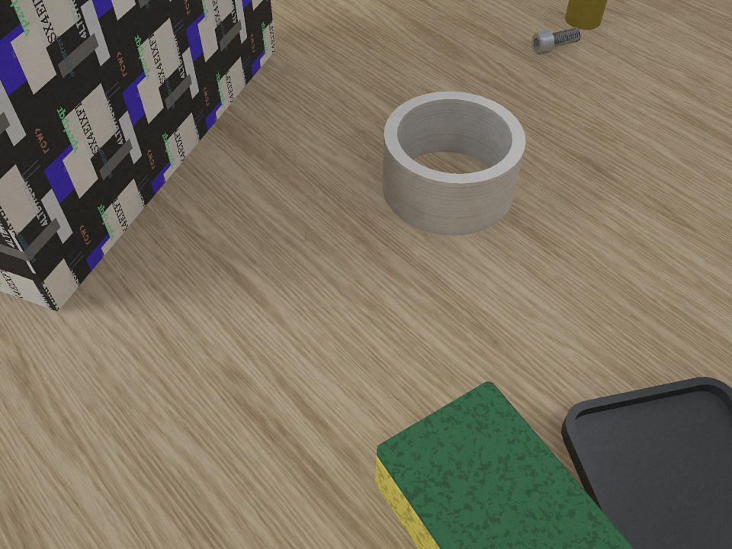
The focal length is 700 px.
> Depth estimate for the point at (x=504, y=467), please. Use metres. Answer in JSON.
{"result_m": 0.324}
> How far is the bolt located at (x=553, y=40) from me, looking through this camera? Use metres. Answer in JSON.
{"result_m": 0.591}
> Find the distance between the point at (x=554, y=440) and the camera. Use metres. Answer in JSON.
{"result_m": 0.377}
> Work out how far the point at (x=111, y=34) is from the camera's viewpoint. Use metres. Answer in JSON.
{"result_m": 0.402}
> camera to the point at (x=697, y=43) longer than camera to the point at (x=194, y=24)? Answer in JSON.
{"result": true}
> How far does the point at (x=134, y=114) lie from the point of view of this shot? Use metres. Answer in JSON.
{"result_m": 0.444}
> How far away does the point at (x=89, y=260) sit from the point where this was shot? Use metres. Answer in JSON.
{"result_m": 0.444}
